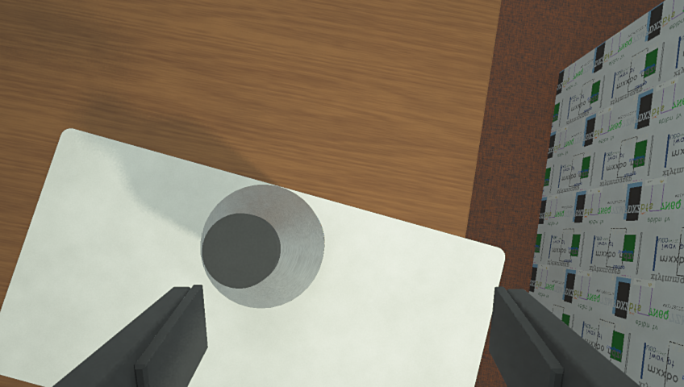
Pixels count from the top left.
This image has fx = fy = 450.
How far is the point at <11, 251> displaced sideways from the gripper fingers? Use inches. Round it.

11 in to the left

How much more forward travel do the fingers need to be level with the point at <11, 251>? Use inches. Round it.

around 11 in

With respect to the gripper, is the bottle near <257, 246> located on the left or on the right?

left

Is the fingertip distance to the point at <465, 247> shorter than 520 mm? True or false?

true

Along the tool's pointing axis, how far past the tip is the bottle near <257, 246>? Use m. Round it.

around 0.08 m

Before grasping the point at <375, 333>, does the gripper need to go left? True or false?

false

